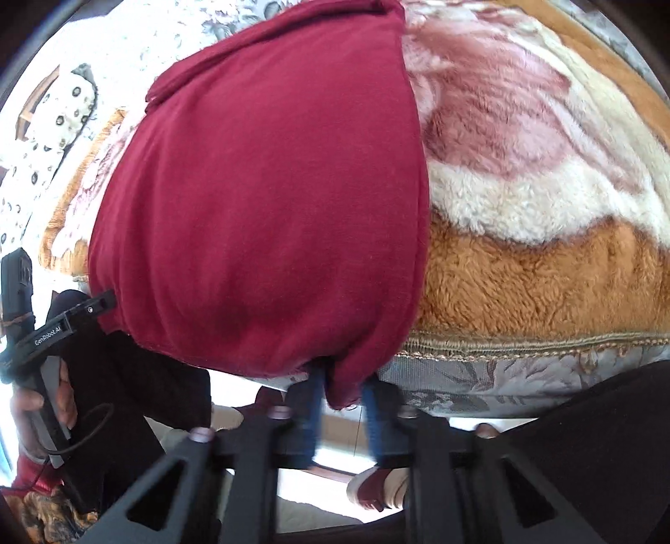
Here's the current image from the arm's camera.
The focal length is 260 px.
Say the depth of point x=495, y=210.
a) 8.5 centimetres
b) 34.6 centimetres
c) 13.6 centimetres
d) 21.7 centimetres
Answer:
a)
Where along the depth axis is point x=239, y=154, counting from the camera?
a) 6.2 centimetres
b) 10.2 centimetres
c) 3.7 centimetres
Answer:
b)
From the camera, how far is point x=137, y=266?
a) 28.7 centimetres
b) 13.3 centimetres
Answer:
b)
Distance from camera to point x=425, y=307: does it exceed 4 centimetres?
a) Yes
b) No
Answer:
a)
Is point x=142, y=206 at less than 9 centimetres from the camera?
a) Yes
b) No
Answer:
b)
